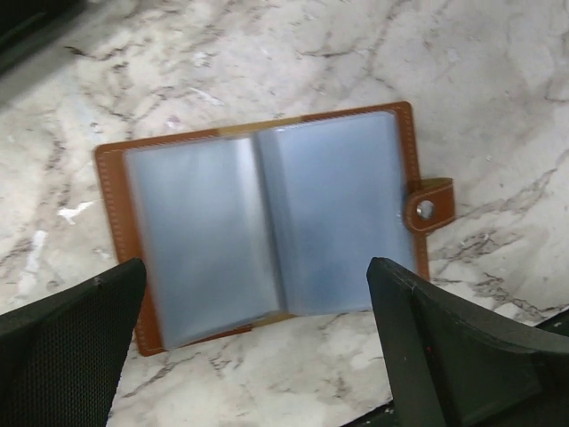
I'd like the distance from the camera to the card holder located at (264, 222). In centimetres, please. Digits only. 19.4
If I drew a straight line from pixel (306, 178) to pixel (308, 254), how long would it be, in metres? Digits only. 0.038
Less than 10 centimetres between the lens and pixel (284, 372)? no
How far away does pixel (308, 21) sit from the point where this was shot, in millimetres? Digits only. 193
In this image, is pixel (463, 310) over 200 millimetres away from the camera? no
